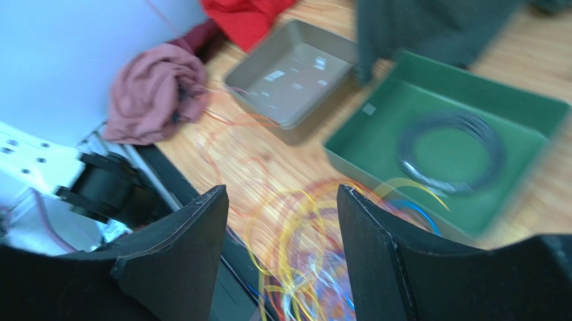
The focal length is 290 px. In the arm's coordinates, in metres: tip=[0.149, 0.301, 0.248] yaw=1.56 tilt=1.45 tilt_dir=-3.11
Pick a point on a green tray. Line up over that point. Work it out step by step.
Green tray: at (426, 86)
Spot straight below the gripper: (347, 275)
Error right in the picture ≈ 0.146 m
Error up in the picture ≈ 0.251 m
Picture right, in the arm's axes = (cos(yaw), sin(yaw)) = (cos(1.56), sin(1.56)) = (0.011, 1.000)
Picture up, in the arm's axes = (-sin(yaw), cos(yaw)) = (-1.000, 0.011)
Move = error right × picture right + error up × picture up = 0.146 × (0.011, 1.000) + 0.251 × (-1.000, 0.011) = (-0.249, 0.149) m
New position = tip + move = (0.149, 0.301) + (-0.249, 0.149) = (-0.100, 0.450) m
Length of the move = √((-0.249)² + 0.149²) = 0.290 m
Lined up already (within 0.02 m)? 0.290 ≥ 0.02, so no
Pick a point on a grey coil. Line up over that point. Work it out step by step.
Grey coil: at (459, 119)
Spot straight below the gripper: (347, 275)
Error right in the picture ≈ 0.172 m
Error up in the picture ≈ 0.184 m
Picture right, in the arm's axes = (cos(yaw), sin(yaw)) = (cos(1.56), sin(1.56)) = (0.011, 1.000)
Picture up, in the arm's axes = (-sin(yaw), cos(yaw)) = (-1.000, 0.011)
Move = error right × picture right + error up × picture up = 0.172 × (0.011, 1.000) + 0.184 × (-1.000, 0.011) = (-0.182, 0.174) m
New position = tip + move = (0.149, 0.301) + (-0.182, 0.174) = (-0.033, 0.475) m
Length of the move = √((-0.182)² + 0.174²) = 0.252 m
Lined up already (within 0.02 m)? 0.252 ≥ 0.02, so no
